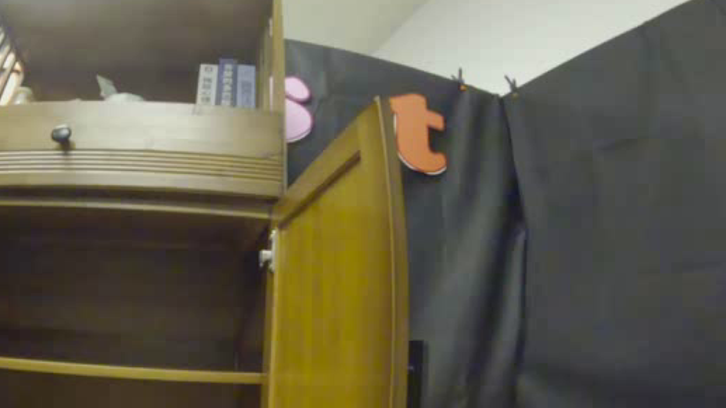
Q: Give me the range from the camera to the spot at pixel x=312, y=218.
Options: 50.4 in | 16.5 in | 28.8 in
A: 16.5 in
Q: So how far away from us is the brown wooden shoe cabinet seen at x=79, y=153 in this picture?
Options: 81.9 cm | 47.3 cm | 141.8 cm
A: 47.3 cm
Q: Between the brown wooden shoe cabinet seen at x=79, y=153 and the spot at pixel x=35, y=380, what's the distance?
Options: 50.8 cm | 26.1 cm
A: 50.8 cm
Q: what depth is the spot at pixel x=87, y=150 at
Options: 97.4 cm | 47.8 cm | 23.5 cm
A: 47.8 cm
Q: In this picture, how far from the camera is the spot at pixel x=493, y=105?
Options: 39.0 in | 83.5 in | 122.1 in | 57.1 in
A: 57.1 in
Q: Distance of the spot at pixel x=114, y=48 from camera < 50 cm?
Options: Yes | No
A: No
